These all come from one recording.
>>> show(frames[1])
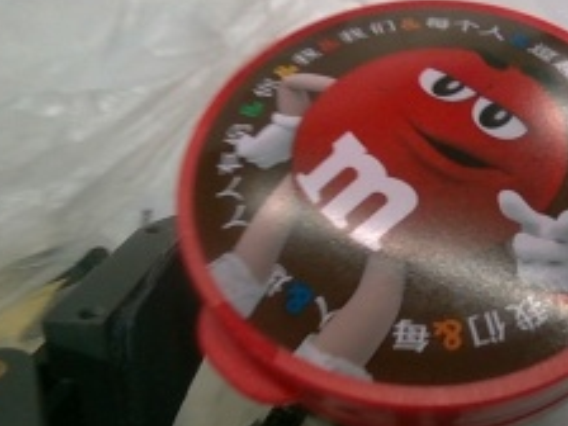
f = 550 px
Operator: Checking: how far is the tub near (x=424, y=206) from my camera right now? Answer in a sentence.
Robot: In camera coordinates, the tub near (x=424, y=206) has a depth of 0.06 m.
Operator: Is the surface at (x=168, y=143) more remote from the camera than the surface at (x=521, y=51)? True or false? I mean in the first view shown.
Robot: true
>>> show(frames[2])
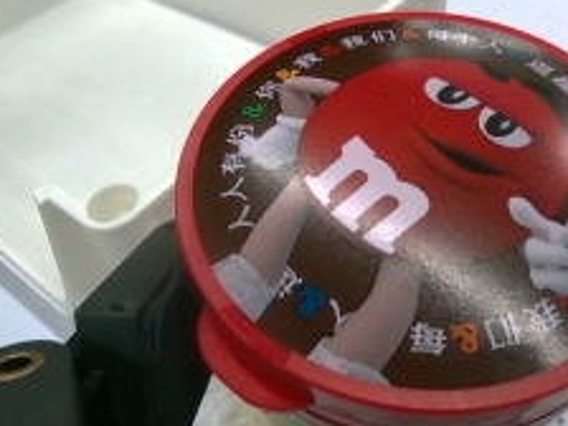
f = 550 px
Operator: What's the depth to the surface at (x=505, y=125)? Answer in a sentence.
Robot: From the look of it, the surface at (x=505, y=125) is 0.08 m from the camera.
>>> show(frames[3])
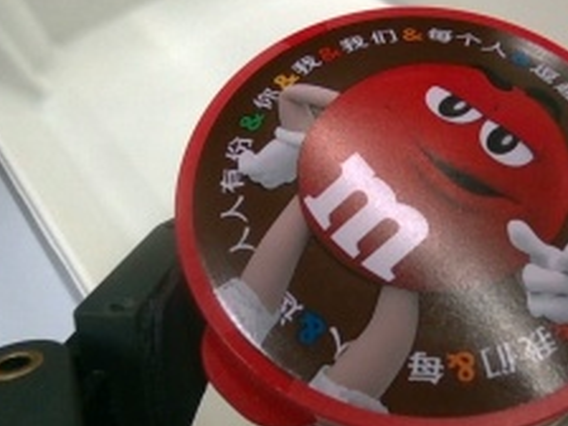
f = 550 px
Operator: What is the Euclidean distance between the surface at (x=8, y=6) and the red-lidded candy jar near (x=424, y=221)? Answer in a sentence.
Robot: Between the surface at (x=8, y=6) and the red-lidded candy jar near (x=424, y=221), the distance is 0.25 m.
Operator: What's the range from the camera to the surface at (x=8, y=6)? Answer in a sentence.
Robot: The range from the camera to the surface at (x=8, y=6) is 0.27 m.
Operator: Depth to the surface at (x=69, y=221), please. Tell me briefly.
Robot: The surface at (x=69, y=221) sits 0.22 m from the camera.
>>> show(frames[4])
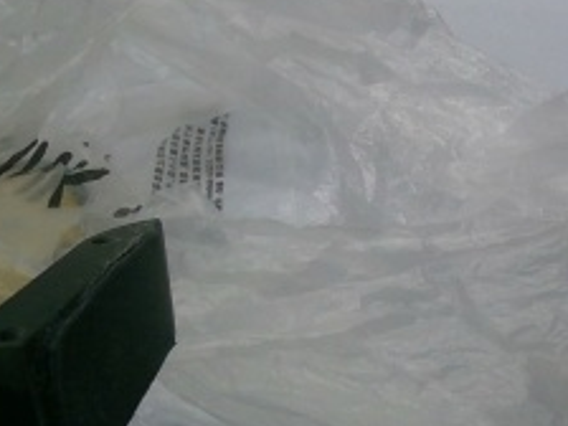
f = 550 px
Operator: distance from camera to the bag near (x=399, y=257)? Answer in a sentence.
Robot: From the lens, the bag near (x=399, y=257) is about 0.18 m away.
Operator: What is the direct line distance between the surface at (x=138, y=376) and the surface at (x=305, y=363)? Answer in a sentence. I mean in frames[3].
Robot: distance from the surface at (x=138, y=376) to the surface at (x=305, y=363) is roughly 0.02 m
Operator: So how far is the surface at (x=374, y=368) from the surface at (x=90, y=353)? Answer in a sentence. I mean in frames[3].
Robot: The direct distance between the surface at (x=374, y=368) and the surface at (x=90, y=353) works out to 0.04 m.
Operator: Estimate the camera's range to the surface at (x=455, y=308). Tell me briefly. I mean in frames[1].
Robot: The surface at (x=455, y=308) is at a depth of 0.05 m.
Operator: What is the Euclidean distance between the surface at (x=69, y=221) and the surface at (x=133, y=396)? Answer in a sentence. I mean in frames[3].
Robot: The actual distance between the surface at (x=69, y=221) and the surface at (x=133, y=396) is close to 0.16 m.
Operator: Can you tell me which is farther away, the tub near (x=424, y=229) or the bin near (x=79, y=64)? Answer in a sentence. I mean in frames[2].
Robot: Between the tub near (x=424, y=229) and the bin near (x=79, y=64), the object deeper in the scene is the bin.
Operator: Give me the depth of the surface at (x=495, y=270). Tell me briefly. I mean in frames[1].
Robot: The depth of the surface at (x=495, y=270) is 0.05 m.
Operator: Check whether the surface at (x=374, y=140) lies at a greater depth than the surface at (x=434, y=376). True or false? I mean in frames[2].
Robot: true
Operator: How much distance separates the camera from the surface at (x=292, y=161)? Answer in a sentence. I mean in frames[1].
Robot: From where the picture was taken, the surface at (x=292, y=161) is about 0.06 m away.
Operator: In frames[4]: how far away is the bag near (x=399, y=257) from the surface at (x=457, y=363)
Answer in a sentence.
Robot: A straight line from the surface at (x=457, y=363) to the bag near (x=399, y=257) would be 0.04 m long.
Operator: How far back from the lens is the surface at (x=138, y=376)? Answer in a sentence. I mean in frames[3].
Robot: The camera is separated from the surface at (x=138, y=376) by 0.07 m.
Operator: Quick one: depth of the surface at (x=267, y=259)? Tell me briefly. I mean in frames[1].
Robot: The surface at (x=267, y=259) sits 0.06 m from the camera.
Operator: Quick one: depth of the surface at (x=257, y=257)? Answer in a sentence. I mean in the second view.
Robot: Relative to the camera, the surface at (x=257, y=257) sits at a depth of 0.07 m.
